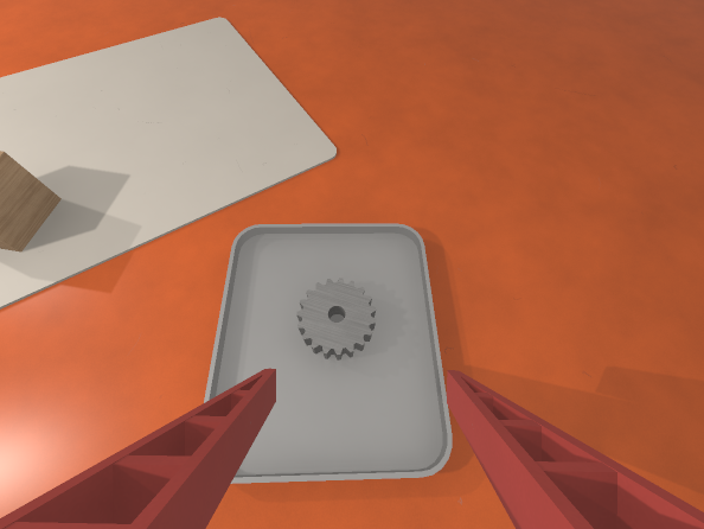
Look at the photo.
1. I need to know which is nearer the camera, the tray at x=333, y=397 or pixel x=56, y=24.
the tray at x=333, y=397
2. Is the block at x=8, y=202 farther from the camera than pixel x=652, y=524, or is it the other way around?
The block at x=8, y=202, I'd say.
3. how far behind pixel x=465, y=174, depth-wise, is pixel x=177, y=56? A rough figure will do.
0.07m more distance.
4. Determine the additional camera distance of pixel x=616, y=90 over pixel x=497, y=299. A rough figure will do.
By about 0.12m.
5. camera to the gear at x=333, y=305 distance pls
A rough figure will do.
Roughly 0.21m.
